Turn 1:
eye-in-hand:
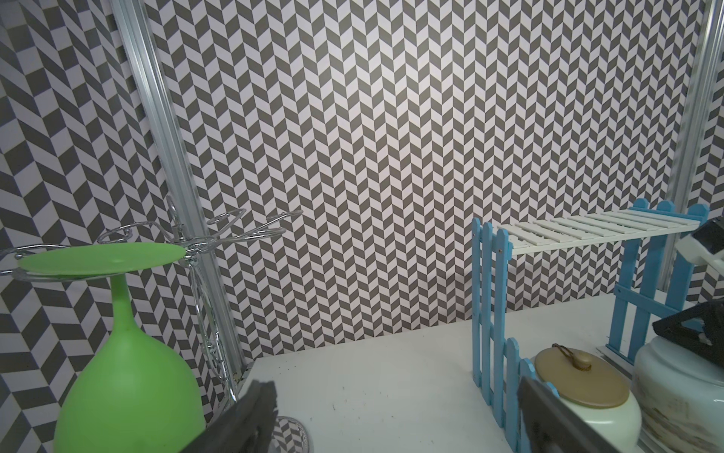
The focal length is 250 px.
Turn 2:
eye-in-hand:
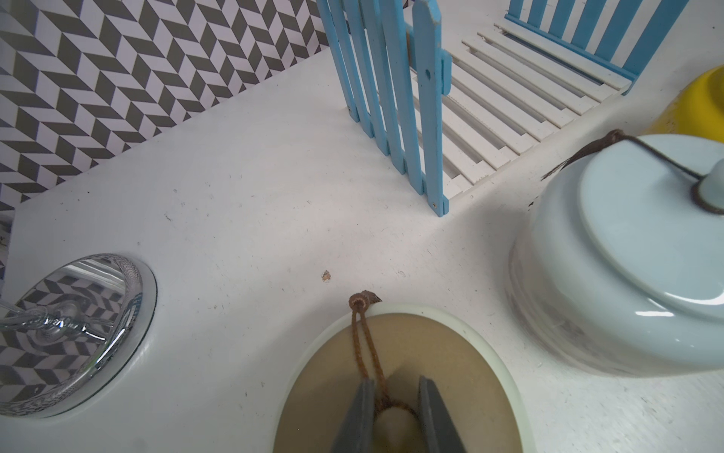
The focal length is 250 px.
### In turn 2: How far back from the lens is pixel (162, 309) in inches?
10.4 inches

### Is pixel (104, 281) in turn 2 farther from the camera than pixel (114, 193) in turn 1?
no

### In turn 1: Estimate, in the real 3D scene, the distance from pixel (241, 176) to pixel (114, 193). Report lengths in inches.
8.1 inches

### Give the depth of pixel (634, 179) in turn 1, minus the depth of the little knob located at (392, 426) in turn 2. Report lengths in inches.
23.7 inches

